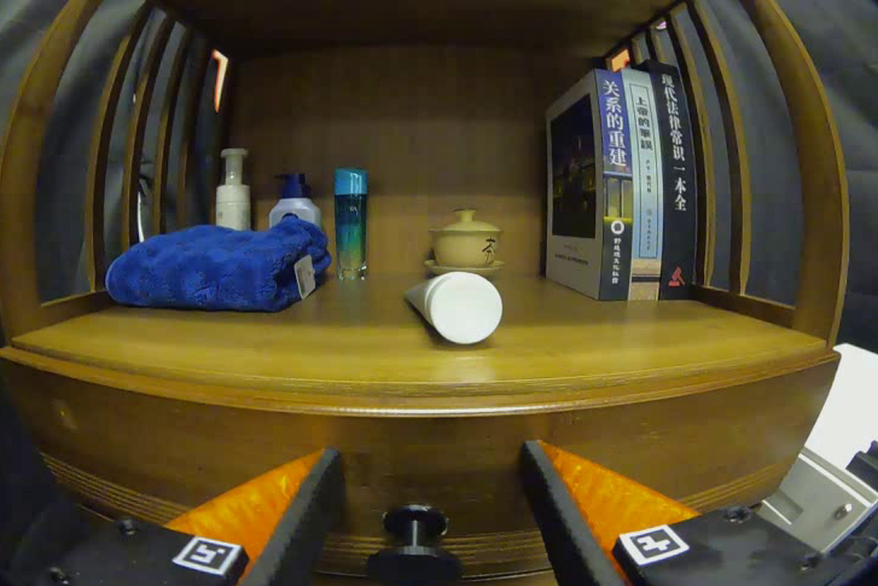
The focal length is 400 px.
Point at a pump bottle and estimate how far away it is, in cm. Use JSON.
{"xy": [233, 192], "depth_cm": 46.0}
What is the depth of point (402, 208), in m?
0.52
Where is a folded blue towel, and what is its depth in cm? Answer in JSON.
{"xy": [215, 266], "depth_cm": 28.8}
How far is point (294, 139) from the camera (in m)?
0.50
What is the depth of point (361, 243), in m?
0.49
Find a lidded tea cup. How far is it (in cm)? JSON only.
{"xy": [466, 241], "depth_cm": 44.7}
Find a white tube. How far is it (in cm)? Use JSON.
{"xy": [457, 306], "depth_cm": 20.0}
